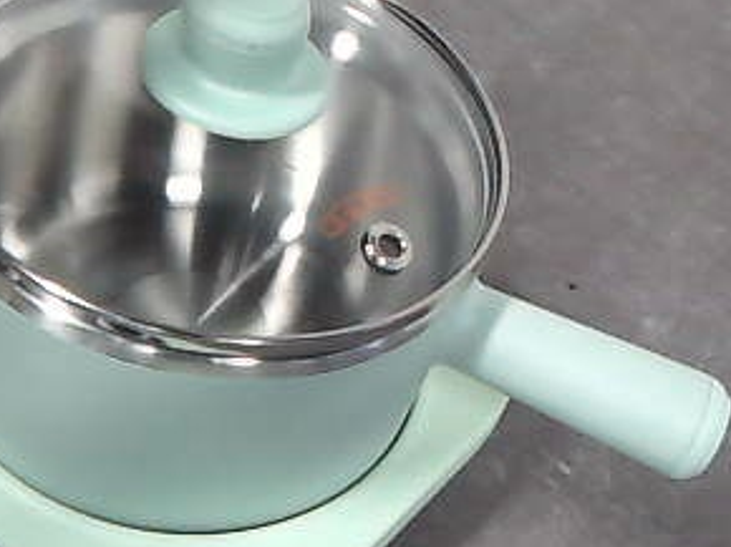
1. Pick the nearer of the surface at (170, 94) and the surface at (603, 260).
surface at (170, 94)
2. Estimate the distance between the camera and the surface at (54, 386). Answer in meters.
0.284
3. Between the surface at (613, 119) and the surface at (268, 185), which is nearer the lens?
surface at (268, 185)
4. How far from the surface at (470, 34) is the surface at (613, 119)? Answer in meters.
0.090
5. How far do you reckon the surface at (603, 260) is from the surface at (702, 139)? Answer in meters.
0.121
